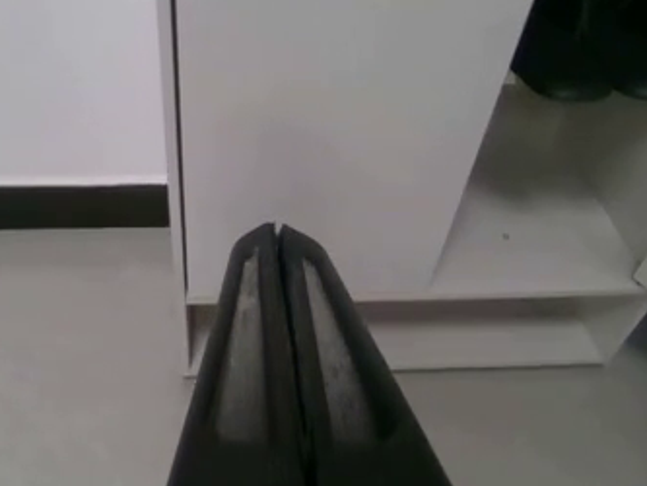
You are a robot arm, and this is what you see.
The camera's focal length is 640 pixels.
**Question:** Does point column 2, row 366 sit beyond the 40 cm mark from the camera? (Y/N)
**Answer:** Y

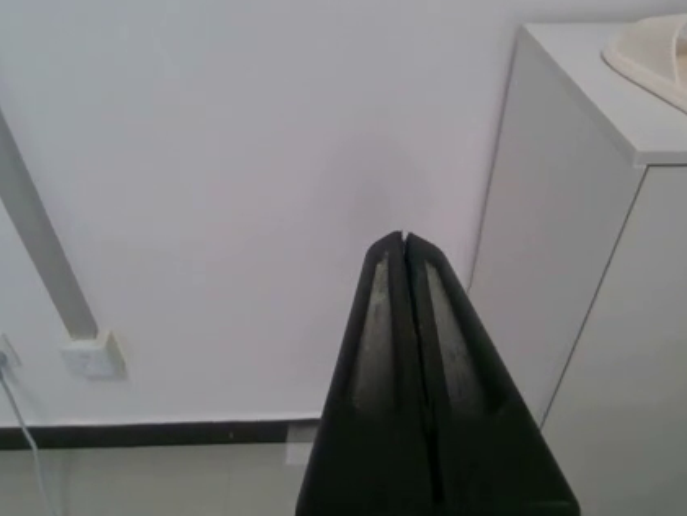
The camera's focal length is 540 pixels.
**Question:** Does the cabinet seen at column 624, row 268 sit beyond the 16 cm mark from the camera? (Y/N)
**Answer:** Y

